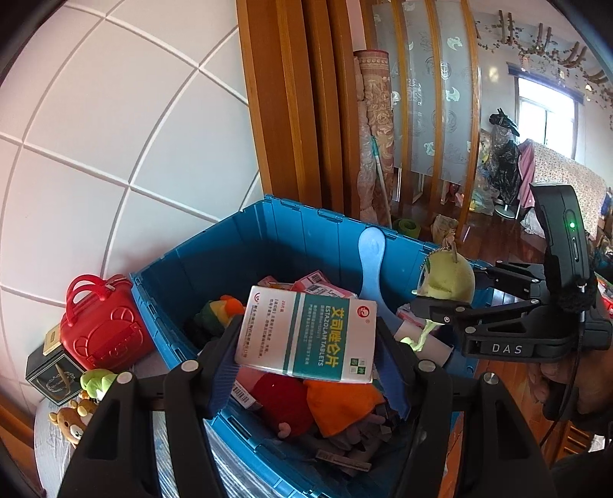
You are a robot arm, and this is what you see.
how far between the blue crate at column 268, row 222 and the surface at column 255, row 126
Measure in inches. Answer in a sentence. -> The distance separating the blue crate at column 268, row 222 and the surface at column 255, row 126 is roughly 13.2 inches.
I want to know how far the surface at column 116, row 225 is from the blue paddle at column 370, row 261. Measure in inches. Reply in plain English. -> Straight-line distance, the surface at column 116, row 225 to the blue paddle at column 370, row 261: 27.3 inches.
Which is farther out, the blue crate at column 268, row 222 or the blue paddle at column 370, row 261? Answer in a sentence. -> In this photo, of the blue crate at column 268, row 222 and the blue paddle at column 370, row 261, the more distant one is the blue crate.
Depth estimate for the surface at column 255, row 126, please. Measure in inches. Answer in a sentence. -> The scene depth at the surface at column 255, row 126 is 25.9 inches.
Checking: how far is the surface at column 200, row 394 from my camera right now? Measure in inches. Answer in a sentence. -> In this image, the depth of the surface at column 200, row 394 is roughly 2.4 inches.
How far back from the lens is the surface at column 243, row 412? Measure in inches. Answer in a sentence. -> Looking through the camera, the surface at column 243, row 412 is about 9.2 inches away.
